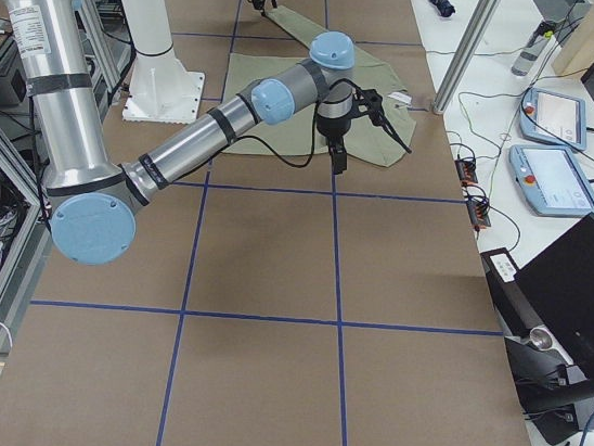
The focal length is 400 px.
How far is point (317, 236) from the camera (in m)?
1.152
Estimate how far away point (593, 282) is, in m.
0.804
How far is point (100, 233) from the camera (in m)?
0.599
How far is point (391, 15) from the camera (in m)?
1.812
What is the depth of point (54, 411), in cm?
89.1
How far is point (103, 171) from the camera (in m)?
0.606
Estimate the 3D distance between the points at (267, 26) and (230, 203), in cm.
95.5
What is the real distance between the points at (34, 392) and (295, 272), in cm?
68.0
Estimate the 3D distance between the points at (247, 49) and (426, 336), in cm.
125.9
